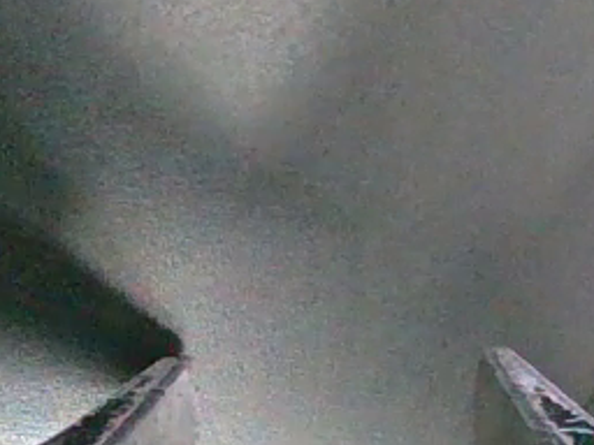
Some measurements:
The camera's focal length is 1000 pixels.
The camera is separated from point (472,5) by 5.7 inches.
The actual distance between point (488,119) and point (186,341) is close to 2.3 inches.
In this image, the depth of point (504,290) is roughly 7.4 inches.
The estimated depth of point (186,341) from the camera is 5.9 inches.
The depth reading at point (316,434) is 7.0 inches.
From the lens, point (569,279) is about 7.8 inches away.
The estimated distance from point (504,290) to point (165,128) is 3.3 inches.
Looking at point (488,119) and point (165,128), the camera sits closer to point (165,128).
